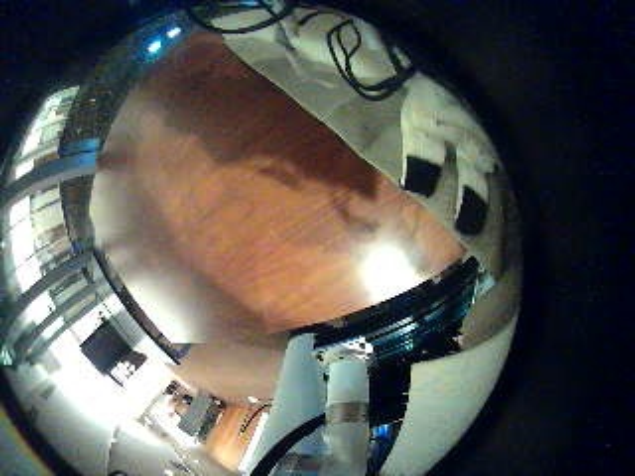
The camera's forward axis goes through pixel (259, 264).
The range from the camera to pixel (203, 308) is twenty-nine centimetres.
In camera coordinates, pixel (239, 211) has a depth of seventeen centimetres.
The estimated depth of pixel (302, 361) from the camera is eighty-seven centimetres.
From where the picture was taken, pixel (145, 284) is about thirty-four centimetres away.
